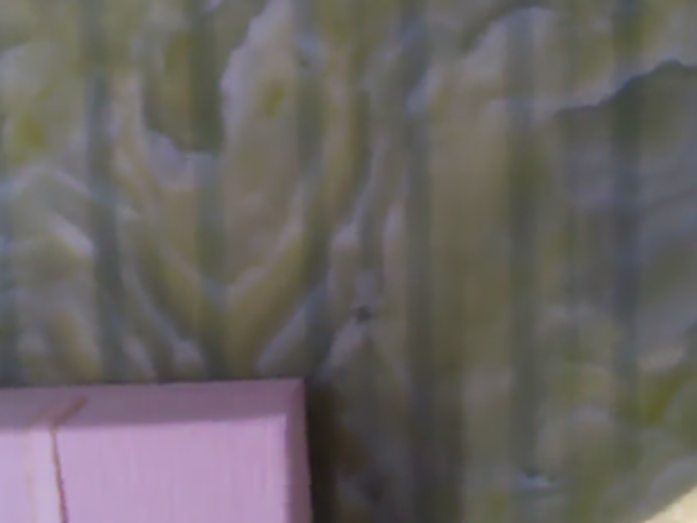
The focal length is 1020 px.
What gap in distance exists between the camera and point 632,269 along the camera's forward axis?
384mm

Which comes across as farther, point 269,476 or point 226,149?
point 226,149

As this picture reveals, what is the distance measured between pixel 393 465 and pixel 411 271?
7.7 centimetres

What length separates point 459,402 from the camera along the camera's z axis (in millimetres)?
394

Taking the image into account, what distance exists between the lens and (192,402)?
1.159 ft

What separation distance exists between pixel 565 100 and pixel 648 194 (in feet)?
0.158

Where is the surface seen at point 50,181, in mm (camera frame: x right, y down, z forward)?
(-112, -30, 394)

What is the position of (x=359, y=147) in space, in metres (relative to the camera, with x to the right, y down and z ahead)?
(0.004, -0.043, 0.386)

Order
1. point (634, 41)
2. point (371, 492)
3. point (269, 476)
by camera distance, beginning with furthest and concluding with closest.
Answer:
point (371, 492), point (634, 41), point (269, 476)

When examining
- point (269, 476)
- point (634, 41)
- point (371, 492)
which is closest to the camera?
point (269, 476)

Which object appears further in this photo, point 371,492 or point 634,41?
point 371,492

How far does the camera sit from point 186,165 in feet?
1.281

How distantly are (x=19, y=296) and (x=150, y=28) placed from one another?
0.114m

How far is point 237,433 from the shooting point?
322 mm

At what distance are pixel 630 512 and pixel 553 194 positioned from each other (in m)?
0.129

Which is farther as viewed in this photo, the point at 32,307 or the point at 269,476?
the point at 32,307

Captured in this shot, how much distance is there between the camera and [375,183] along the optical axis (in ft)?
1.270

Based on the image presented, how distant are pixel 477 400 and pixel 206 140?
144mm

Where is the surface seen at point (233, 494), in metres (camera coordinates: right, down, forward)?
(-0.036, 0.074, 0.324)

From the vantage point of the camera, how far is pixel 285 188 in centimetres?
38.9

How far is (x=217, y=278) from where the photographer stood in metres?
0.395

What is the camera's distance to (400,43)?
1.249 ft

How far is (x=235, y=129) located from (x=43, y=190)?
0.076 m
